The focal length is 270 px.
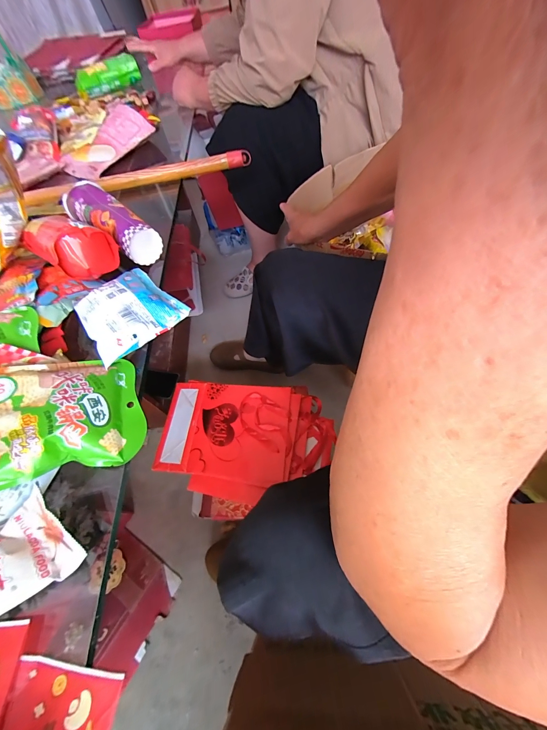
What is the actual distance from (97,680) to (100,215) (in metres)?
0.520

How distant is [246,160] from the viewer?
0.548 meters

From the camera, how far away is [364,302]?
0.425m

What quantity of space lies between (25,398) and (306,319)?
0.358 meters

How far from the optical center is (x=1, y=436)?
24.8 cm

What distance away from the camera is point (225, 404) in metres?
0.577

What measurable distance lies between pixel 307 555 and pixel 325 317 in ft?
1.055

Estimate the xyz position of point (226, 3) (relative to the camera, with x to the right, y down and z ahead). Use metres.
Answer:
(-0.307, -2.344, 1.747)

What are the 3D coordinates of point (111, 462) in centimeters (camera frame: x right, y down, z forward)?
(-16.3, 9.8, 27.0)

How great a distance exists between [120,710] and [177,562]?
23.9 centimetres

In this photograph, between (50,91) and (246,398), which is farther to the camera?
(50,91)

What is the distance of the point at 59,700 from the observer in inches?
7.73

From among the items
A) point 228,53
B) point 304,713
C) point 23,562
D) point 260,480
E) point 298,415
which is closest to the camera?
point 23,562

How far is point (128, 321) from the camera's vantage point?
1.079ft

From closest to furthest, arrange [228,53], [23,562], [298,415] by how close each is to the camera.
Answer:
[23,562]
[298,415]
[228,53]

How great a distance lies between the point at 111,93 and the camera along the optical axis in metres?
0.868

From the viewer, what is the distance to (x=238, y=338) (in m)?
1.060

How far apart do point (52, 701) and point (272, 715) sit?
0.209 metres

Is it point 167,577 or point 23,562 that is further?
point 167,577

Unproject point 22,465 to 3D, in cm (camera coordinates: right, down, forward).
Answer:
(-22.5, 9.0, 24.1)

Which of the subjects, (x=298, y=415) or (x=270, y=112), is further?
(x=270, y=112)

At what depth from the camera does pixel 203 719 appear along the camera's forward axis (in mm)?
500

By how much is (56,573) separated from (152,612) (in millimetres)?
515
